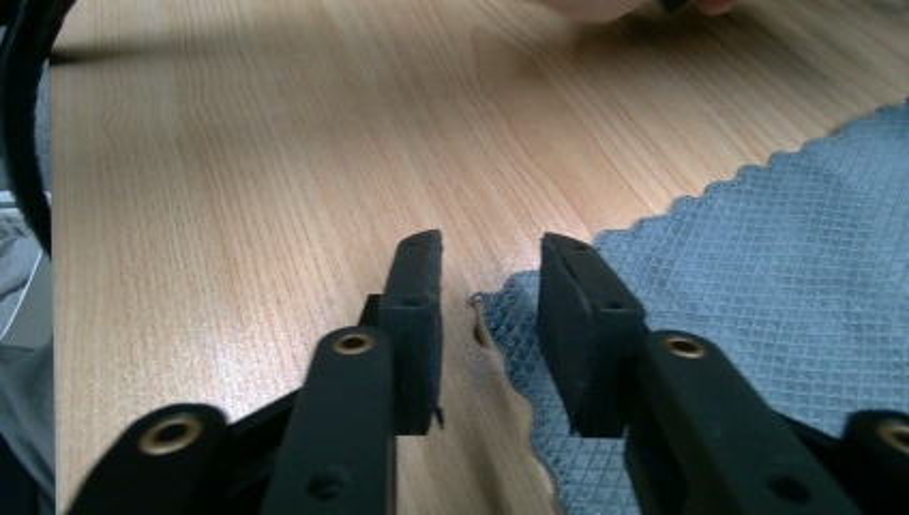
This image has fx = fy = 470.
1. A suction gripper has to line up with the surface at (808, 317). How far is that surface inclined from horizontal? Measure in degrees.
1
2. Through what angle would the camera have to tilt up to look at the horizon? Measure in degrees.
60
